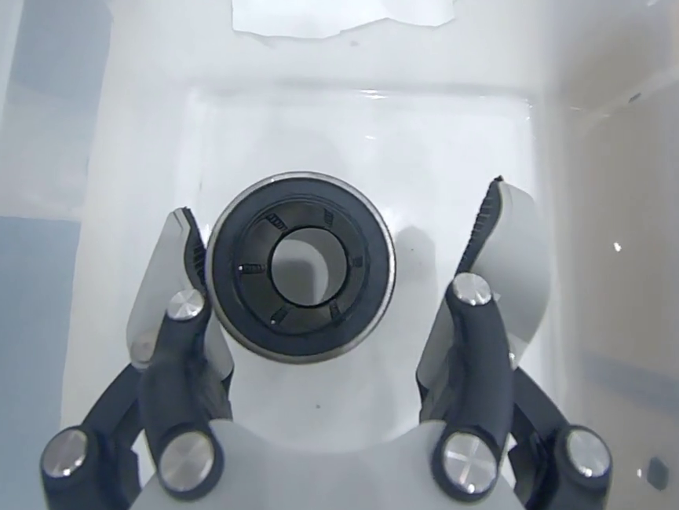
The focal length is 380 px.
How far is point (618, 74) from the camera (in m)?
0.14
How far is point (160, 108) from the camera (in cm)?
17.6
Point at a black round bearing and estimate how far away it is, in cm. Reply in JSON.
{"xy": [284, 329], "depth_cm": 10.0}
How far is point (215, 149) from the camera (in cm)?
17.6
